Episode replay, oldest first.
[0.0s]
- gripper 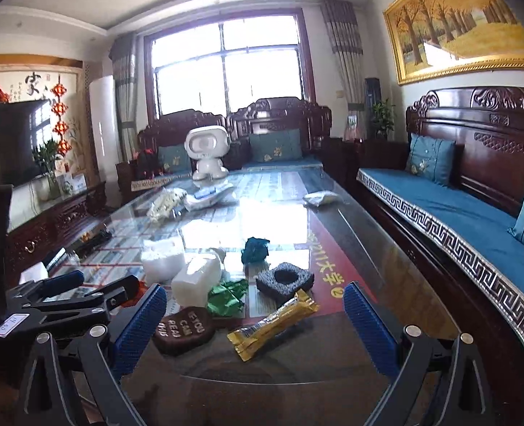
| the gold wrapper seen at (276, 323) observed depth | 243 mm |
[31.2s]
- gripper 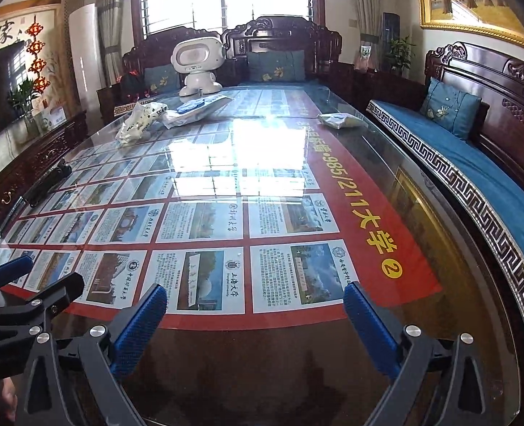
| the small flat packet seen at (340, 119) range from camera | 484 mm |
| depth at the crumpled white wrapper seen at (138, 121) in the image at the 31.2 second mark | 473 mm |
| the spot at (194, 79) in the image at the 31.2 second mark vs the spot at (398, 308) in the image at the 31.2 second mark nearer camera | the spot at (398, 308) in the image at the 31.2 second mark |
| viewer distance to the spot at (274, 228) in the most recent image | 238 mm |
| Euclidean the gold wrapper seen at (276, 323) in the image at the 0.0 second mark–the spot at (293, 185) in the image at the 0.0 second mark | 756 mm |
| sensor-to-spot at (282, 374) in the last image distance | 126 mm |
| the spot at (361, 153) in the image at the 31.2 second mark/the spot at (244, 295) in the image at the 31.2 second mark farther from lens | the spot at (361, 153) in the image at the 31.2 second mark |
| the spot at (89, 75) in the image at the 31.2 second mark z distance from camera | 1479 mm |
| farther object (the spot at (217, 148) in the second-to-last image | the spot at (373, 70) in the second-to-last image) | the spot at (373, 70) in the second-to-last image |
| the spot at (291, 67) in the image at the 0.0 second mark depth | 2181 mm |
